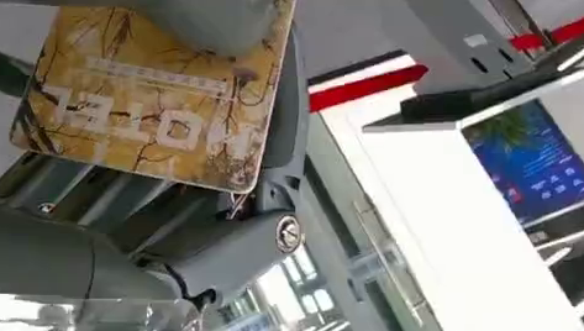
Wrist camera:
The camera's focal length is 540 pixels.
The Euclidean distance from the surface at column 574, row 201 to the surface at column 1, row 148 measures 24.0 ft.
The Euclidean distance from the surface at column 583, row 193 to the surface at column 580, row 103 measures 4.1 ft.
The Euclidean distance from the surface at column 468, row 241 to the surface at column 501, row 274 measures 0.9 ft.
Comparing the surface at column 1, row 148 with the surface at column 580, row 103, the nearer to the camera is the surface at column 1, row 148.
The surface at column 532, row 271 lies at roughly 11.6 ft from the camera.
The surface at column 468, row 241 appears at a camera distance of 11.3 ft.
The camera is separated from the surface at column 583, row 193 by 24.8 ft.
